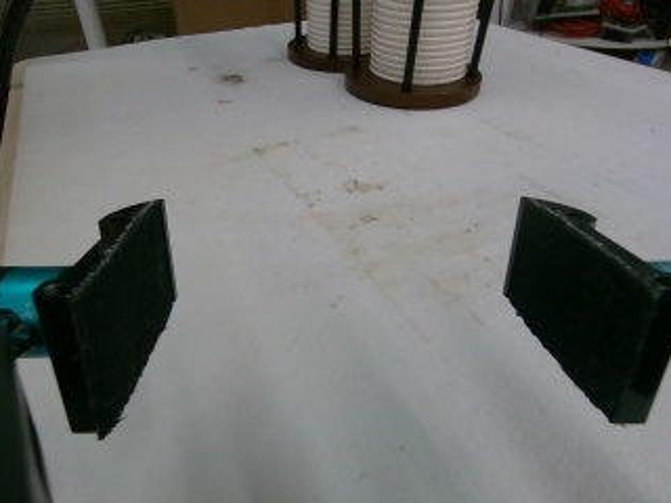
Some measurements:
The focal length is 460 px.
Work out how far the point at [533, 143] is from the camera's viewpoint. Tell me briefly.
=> Along the camera's viewing axis, the point at [533, 143] is 292 mm out.
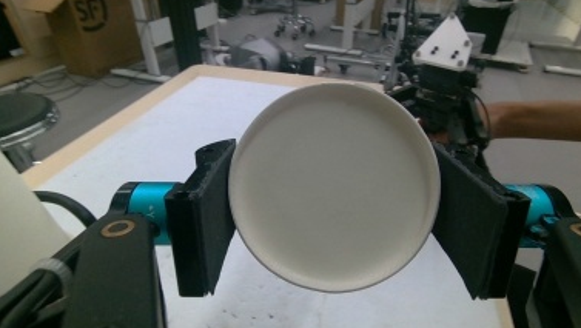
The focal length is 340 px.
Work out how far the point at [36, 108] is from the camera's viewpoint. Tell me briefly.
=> Along the camera's viewing axis, the point at [36, 108] is 1051 mm out.
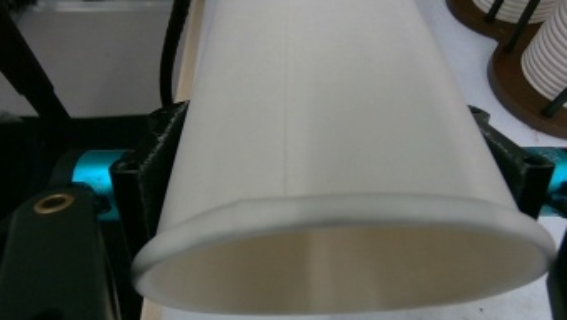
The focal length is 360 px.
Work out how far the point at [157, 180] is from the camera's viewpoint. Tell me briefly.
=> Along the camera's viewing axis, the point at [157, 180] is 88 mm out.
